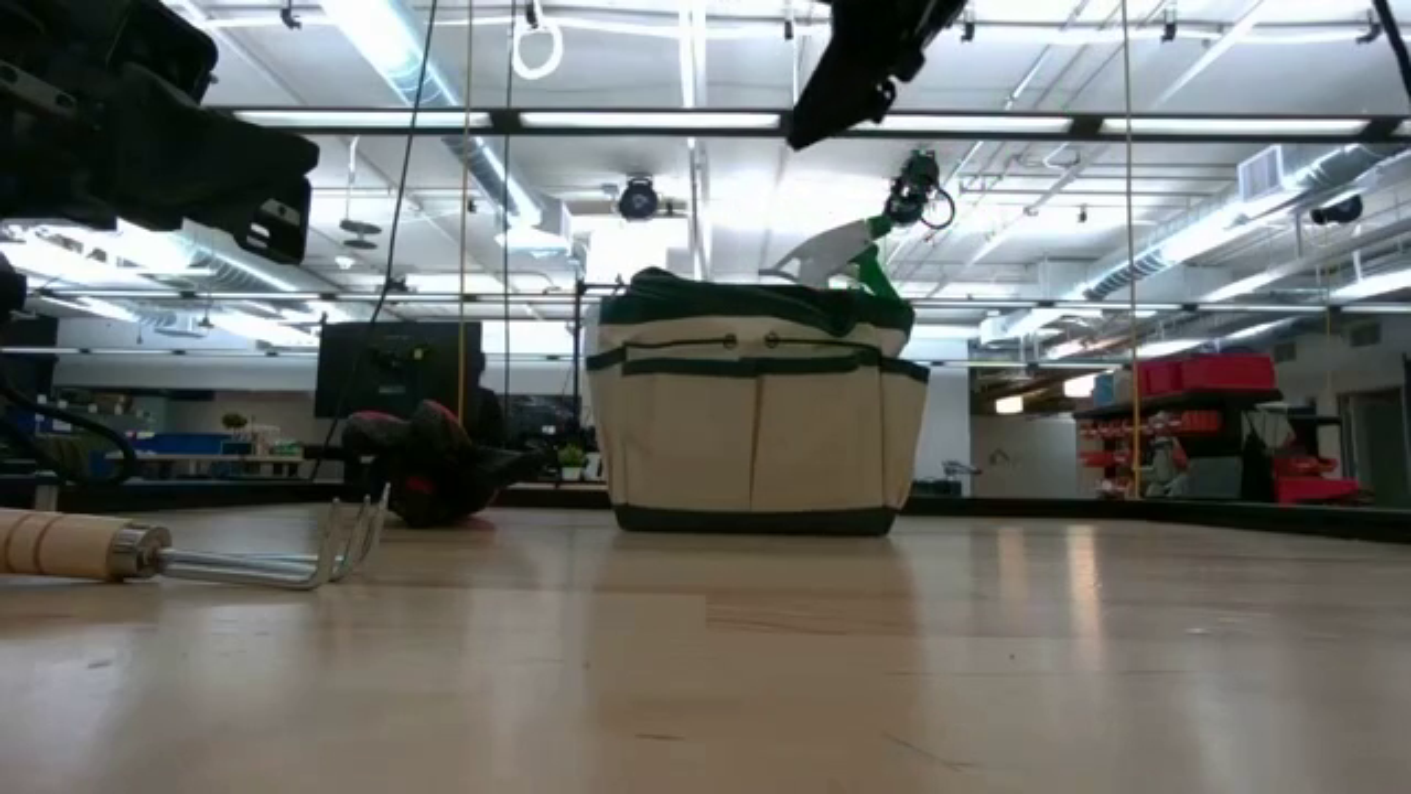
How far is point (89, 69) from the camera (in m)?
0.335
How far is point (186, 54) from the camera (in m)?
0.379
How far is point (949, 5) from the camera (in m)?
0.477
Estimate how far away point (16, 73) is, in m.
0.301
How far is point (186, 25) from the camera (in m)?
0.372
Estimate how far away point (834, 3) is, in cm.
44.9
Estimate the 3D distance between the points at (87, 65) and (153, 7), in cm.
4.3
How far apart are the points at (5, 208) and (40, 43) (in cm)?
10.9
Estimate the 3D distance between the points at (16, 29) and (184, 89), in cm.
9.2
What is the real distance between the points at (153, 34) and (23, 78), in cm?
7.5
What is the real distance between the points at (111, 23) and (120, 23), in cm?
0.5
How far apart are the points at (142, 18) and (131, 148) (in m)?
0.082
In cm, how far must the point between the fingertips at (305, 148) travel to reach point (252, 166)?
2.4
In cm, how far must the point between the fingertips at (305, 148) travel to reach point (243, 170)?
2.9
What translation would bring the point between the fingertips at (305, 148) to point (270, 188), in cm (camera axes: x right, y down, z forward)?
-2.5, 1.5, 1.3
